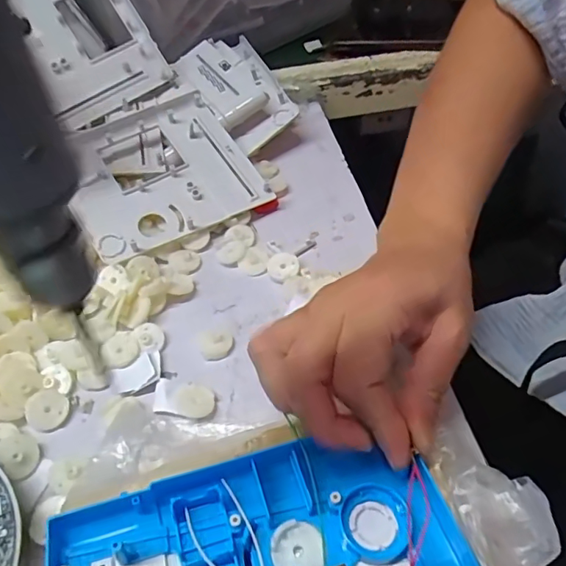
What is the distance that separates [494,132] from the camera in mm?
318

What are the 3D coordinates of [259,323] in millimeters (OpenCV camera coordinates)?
(-16, 27, 340)

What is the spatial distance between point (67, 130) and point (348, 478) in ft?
1.211

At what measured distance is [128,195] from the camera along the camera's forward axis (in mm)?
388

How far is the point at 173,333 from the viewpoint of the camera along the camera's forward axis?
33.6cm

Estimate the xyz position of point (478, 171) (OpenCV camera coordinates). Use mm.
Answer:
(116, -67, 302)

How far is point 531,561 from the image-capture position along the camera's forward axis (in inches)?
8.34

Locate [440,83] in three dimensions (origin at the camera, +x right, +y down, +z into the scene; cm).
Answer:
(10.8, -13.7, 34.4)

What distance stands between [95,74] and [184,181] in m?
0.152

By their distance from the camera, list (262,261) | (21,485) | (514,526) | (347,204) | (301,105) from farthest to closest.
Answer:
(301,105) → (347,204) → (262,261) → (21,485) → (514,526)

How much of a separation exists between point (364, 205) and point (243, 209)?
9.8 centimetres

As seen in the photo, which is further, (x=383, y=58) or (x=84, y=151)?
(x=383, y=58)

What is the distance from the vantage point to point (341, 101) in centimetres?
54.8

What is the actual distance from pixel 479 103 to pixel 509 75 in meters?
0.027

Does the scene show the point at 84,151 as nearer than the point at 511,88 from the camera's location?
No

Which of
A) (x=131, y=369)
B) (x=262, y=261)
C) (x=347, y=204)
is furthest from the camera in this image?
(x=347, y=204)

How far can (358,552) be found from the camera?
0.711ft

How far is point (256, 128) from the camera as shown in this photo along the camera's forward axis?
0.447 meters

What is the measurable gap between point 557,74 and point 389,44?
0.292 metres

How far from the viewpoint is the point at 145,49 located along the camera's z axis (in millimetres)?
455

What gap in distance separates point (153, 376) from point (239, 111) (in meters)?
0.252

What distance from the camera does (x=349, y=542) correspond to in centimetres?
21.9
